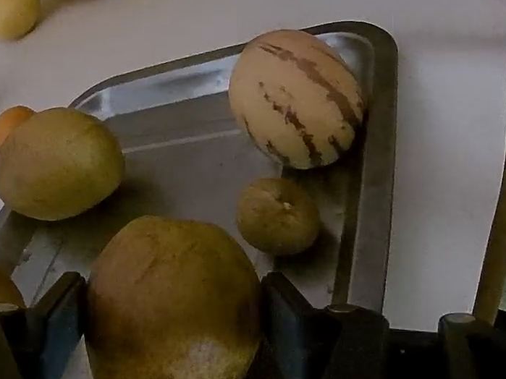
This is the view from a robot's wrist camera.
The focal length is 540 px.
the small brown fruit @ 277,217 or the larger brown fruit @ 173,291 nearer to camera
(a) the larger brown fruit
(b) the small brown fruit
Answer: a
How wide is the small brown fruit @ 277,217 where the fingers would close on it?
(a) 1.5 centimeters
(b) 5.9 centimeters
(c) 2.9 centimeters
Answer: c
What's the range from the camera to the metal tray?
(a) 27.3 centimeters
(b) 17.7 centimeters
Answer: a
